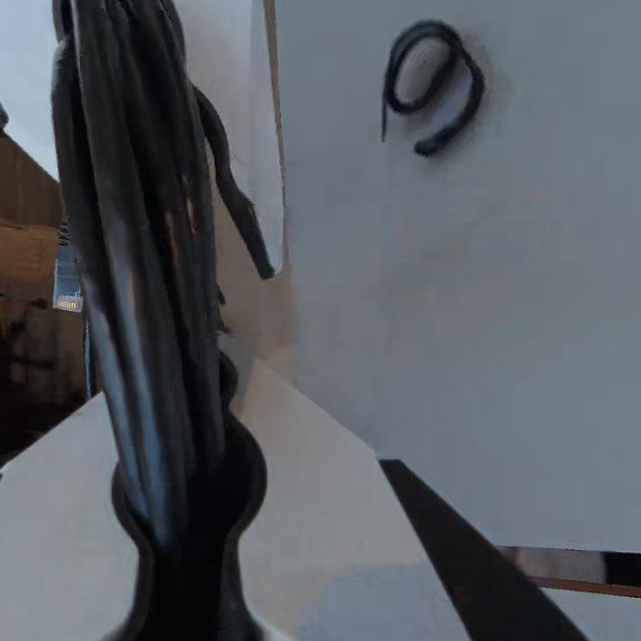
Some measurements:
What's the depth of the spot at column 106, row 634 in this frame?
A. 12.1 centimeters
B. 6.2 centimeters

B. 6.2 centimeters

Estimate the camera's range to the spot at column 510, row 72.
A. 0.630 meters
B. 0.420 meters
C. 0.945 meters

B. 0.420 meters

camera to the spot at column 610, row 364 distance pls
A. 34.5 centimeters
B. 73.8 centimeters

A. 34.5 centimeters

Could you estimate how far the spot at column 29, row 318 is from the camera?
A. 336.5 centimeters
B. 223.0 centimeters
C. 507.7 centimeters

A. 336.5 centimeters

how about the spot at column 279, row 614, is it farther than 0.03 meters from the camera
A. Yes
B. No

A. Yes

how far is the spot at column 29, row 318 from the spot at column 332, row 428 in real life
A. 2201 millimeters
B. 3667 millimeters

B. 3667 millimeters

